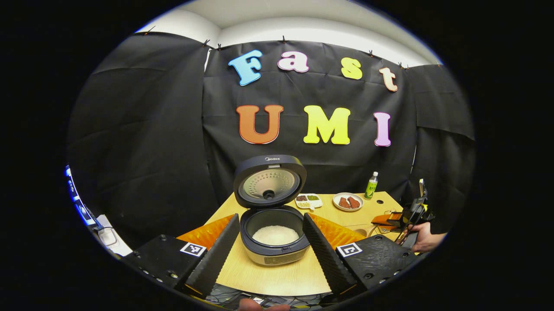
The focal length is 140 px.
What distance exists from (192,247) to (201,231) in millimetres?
35

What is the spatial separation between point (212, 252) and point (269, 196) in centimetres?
37.6

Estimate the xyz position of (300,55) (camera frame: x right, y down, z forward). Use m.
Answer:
(0.185, -0.912, 0.784)

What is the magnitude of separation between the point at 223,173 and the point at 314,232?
1.00m

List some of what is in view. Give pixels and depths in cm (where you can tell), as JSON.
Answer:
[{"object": "rice cooker", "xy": [273, 252], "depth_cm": 27.9}, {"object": "wooden table", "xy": [277, 276]}]

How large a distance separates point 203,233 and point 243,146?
0.90m

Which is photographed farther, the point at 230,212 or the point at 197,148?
the point at 197,148

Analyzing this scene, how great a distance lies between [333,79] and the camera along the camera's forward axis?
0.83 meters

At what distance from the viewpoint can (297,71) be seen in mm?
827

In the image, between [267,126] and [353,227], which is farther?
[267,126]

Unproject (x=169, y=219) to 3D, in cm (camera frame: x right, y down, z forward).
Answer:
(-71.4, 46.7, 61.6)

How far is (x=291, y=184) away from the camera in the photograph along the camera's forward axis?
439mm

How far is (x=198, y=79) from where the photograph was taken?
0.76 metres

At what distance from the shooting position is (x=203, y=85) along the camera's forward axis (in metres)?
0.82

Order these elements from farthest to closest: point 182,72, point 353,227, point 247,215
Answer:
point 182,72, point 353,227, point 247,215

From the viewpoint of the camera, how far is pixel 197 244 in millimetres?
71

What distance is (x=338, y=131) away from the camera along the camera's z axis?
918mm

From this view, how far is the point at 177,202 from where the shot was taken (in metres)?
0.70
